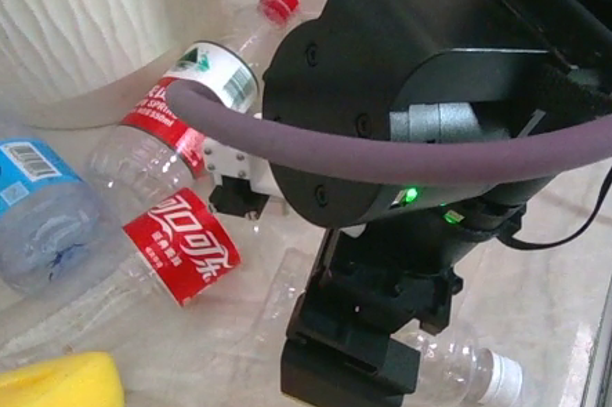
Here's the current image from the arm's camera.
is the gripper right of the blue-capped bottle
yes
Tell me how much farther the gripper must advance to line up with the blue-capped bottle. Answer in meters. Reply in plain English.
About 0.203 metres.
